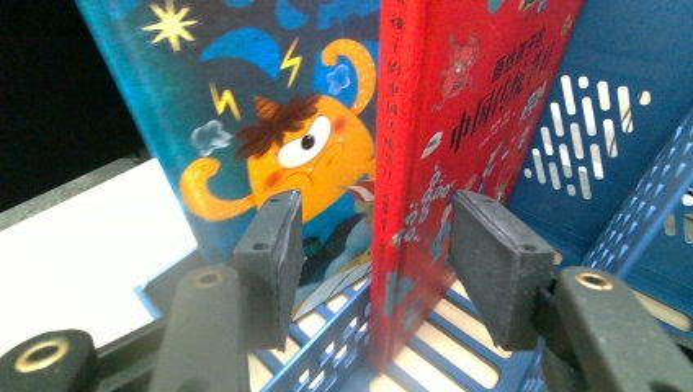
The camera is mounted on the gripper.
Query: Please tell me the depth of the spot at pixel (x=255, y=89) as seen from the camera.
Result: Approximately 16.3 cm
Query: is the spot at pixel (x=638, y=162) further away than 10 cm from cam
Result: Yes
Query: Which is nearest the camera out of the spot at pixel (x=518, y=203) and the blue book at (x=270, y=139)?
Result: The blue book at (x=270, y=139)
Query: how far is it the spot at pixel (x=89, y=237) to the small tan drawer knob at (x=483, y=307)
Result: No small tan drawer knob in view
